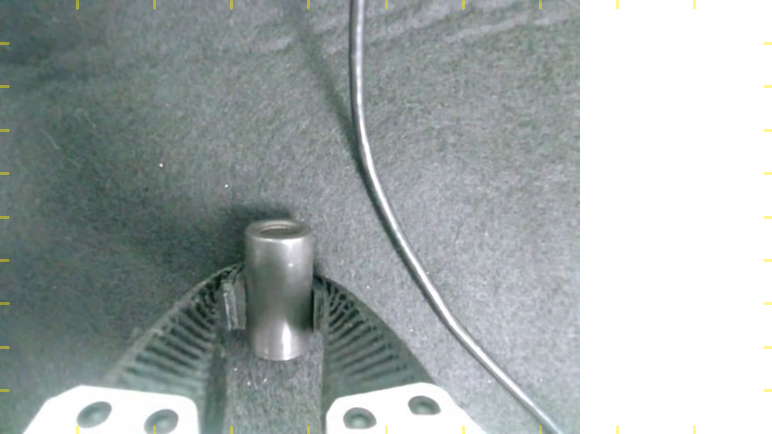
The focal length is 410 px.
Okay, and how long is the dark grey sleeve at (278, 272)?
Around 0.039m, longest side.

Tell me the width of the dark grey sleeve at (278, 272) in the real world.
0.018m or so.

